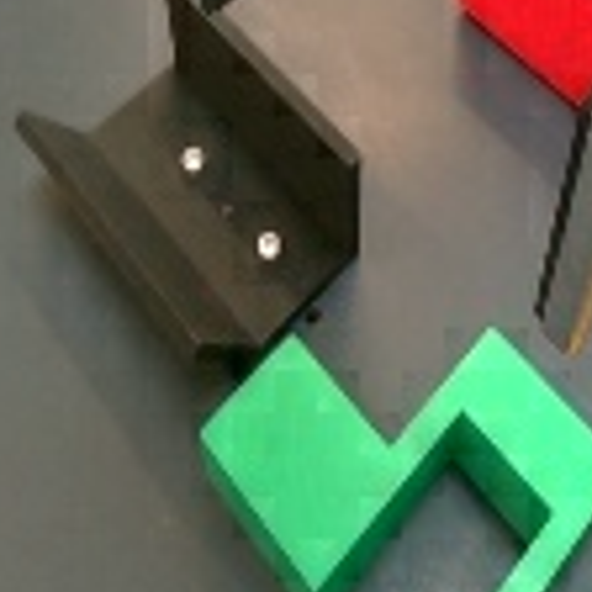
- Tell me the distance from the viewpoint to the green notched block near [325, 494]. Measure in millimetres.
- about 282 millimetres
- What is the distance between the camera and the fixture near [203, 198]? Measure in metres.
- about 0.371 metres
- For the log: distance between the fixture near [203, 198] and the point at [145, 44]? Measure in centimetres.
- about 9.0 centimetres
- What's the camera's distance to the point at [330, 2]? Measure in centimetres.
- about 43.2 centimetres
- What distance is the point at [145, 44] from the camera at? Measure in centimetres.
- about 42.4 centimetres
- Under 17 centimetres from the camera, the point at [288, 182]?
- no
